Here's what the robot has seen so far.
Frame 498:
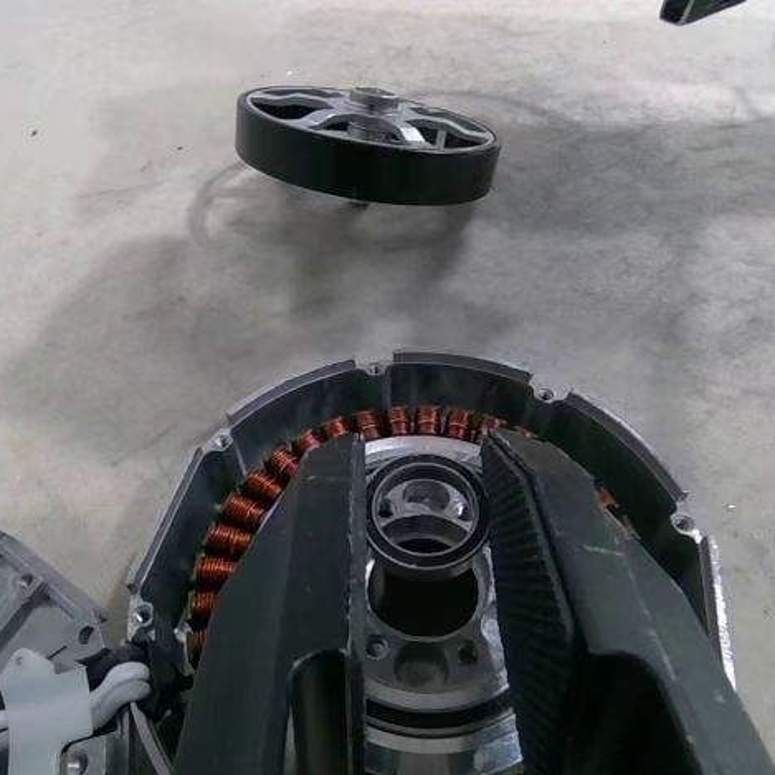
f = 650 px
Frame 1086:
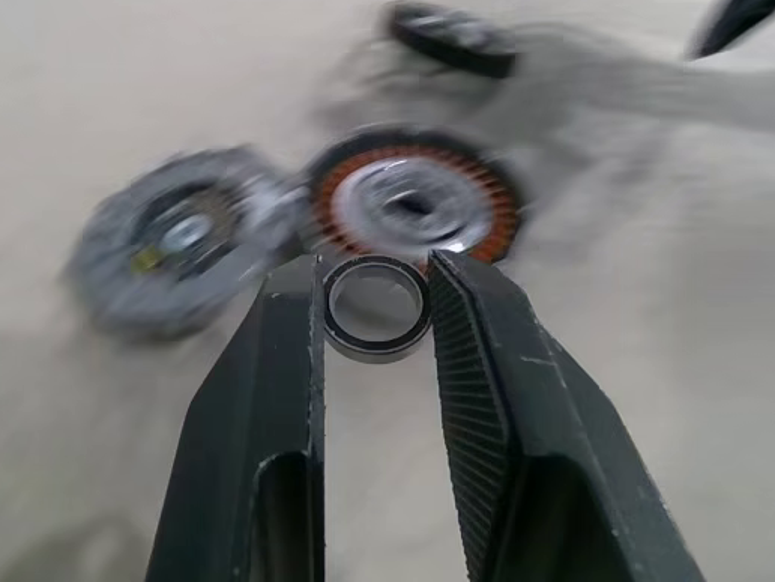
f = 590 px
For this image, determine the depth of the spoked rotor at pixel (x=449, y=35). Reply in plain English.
The camera is 0.320m from the spoked rotor at pixel (x=449, y=35).

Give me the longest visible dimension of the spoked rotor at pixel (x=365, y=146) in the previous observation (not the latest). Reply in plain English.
Best guess, 0.077m.

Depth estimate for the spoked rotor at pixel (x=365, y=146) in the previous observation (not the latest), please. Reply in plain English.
0.173m, roughly.

